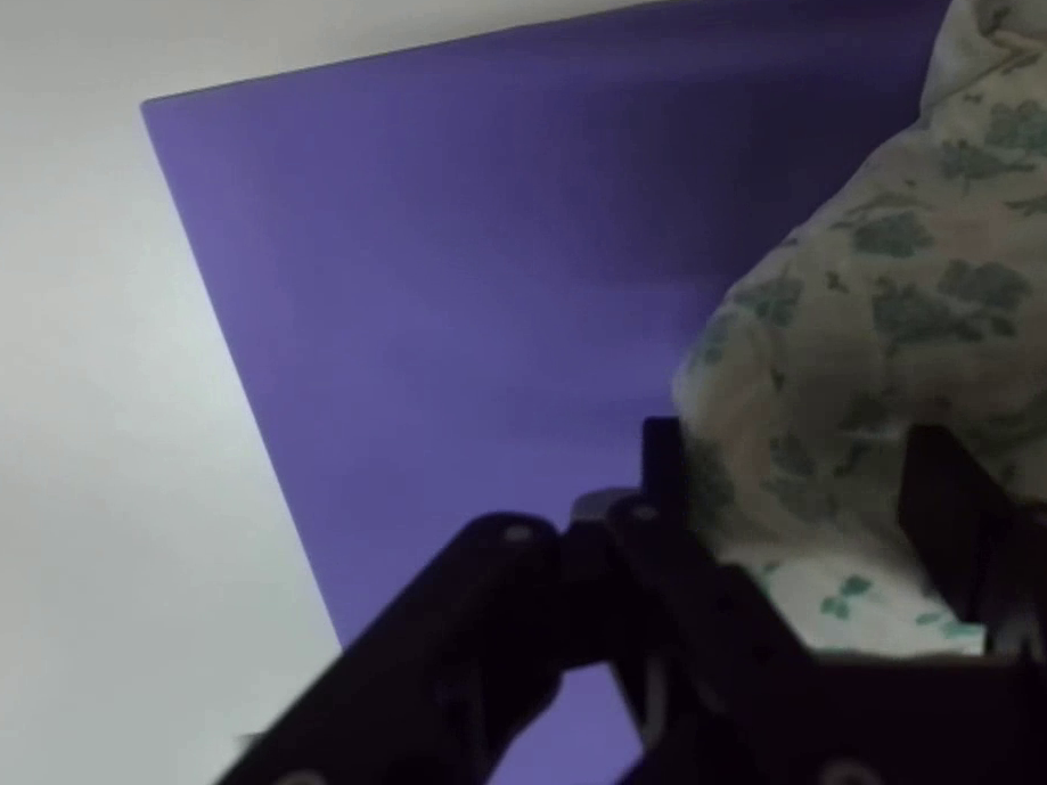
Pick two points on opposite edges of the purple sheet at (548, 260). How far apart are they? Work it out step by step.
Physical size ≈ 17.8 cm
Endpoints: (241, 374), (888, 136)
Size in the image = √((888 - 241)² + (374 - 136)²) = 689 px
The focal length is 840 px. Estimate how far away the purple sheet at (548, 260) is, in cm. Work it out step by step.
Distance from the camera = focal length × physical size / size in the image = 840 × 17.8 / 689 = 21.7 cm
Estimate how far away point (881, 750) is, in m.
0.08
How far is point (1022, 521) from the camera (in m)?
0.12
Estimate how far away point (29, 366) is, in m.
0.22
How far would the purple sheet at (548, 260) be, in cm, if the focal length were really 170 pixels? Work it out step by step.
Distance from the camera = focal length × physical size / size in the image = 170 × 17.8 / 689 = 4.4 cm
